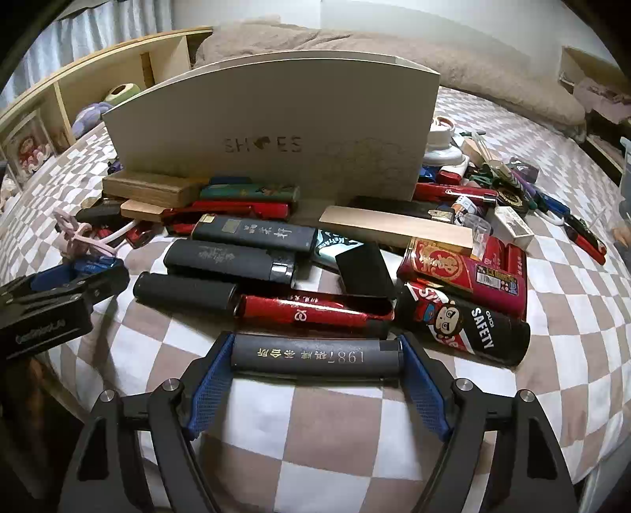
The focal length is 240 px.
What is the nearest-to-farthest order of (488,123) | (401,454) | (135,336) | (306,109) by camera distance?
(401,454), (135,336), (306,109), (488,123)

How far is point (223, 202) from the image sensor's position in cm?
16.8

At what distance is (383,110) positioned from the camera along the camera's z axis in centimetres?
12.8

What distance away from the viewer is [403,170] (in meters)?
0.162

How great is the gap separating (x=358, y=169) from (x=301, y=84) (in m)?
0.076

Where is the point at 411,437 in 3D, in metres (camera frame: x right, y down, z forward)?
(0.041, 0.073, 0.082)

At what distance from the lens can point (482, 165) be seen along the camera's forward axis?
21.4 centimetres

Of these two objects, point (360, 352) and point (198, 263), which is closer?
point (360, 352)

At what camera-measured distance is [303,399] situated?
97mm

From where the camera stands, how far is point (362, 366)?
9.7 centimetres

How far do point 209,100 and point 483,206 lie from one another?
0.231 meters

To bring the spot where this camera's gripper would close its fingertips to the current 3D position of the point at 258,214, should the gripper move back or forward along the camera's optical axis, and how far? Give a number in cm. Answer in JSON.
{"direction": "forward", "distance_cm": 3.4}

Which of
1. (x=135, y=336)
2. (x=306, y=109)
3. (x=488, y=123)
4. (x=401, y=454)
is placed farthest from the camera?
(x=488, y=123)

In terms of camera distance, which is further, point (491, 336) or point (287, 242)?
point (287, 242)

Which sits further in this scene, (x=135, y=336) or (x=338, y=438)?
(x=135, y=336)

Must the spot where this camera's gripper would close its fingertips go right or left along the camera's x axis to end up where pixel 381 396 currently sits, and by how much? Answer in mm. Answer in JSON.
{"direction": "right", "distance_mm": 27}

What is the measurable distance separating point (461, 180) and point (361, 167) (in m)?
0.126

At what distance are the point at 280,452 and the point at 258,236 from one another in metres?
0.112

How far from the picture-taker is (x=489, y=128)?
0.382 metres

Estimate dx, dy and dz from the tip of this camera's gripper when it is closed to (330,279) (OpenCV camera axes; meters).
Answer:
(0.006, -0.032, 0.010)

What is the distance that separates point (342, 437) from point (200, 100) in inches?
8.89

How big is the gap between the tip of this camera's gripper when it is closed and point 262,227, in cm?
7.2

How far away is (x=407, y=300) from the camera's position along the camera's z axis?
0.112 m

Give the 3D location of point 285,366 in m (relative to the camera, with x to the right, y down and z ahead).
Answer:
(-0.014, 0.041, 0.099)

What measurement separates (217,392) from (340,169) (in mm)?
164

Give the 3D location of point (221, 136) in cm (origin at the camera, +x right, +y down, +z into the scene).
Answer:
(-7.6, -10.6, 15.9)

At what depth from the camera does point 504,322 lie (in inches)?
3.68
